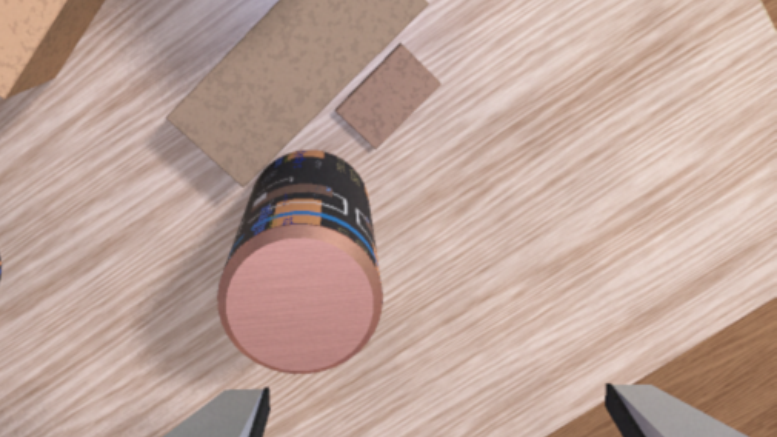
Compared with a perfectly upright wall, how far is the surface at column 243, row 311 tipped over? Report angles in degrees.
90
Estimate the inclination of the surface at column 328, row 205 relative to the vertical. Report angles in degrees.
0
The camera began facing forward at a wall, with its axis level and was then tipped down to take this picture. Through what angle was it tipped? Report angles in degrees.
69
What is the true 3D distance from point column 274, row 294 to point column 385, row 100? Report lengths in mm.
137
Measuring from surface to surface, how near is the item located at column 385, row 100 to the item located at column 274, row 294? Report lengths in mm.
16
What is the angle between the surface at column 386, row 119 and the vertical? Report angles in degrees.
90
